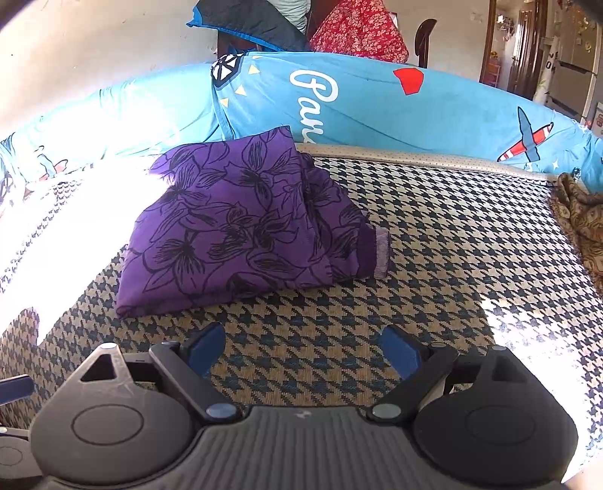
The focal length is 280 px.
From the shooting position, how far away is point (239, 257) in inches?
9.81

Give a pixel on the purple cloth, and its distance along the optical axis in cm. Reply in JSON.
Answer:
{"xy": [245, 222], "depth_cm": 27.7}

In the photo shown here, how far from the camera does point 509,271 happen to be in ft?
0.923

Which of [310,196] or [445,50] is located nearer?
[310,196]

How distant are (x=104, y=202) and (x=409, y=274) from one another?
1.579ft

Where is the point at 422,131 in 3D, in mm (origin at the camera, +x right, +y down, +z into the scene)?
(216, -236, 438)

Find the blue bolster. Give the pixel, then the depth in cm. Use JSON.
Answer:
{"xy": [433, 109], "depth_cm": 41.5}

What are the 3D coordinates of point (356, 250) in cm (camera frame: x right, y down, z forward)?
(5.2, -1.1, 27.3)

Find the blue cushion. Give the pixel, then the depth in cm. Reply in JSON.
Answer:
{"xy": [377, 102], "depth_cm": 41.7}

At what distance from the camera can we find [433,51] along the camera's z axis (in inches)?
97.10

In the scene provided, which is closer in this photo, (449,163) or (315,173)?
(315,173)

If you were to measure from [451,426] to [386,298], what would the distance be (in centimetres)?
22.9

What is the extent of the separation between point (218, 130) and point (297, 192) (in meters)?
0.262

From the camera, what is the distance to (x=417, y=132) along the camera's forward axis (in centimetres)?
43.9

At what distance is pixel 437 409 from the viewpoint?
52 mm

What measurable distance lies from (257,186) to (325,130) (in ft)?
0.678

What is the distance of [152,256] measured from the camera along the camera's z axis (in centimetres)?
25.5

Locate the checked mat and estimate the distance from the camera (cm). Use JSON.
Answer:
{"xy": [433, 234], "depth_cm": 32.3}

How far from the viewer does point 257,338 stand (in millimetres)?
242

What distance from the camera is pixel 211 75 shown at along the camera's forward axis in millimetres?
391

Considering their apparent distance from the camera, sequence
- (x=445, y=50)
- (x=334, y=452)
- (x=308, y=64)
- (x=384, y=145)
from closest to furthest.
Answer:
(x=334, y=452) → (x=308, y=64) → (x=384, y=145) → (x=445, y=50)
